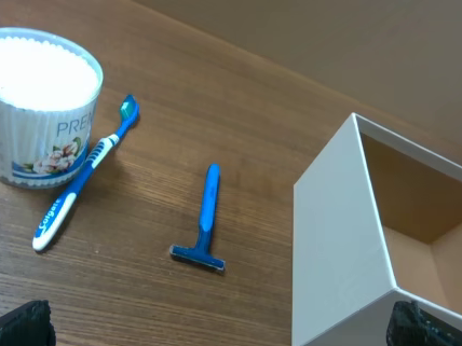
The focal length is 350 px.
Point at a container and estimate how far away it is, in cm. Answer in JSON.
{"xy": [25, 135], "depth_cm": 21.7}
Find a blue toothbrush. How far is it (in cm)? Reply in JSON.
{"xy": [56, 213], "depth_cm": 24.1}
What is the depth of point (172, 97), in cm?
40.5
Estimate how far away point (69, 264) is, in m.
0.23
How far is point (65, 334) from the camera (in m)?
0.20
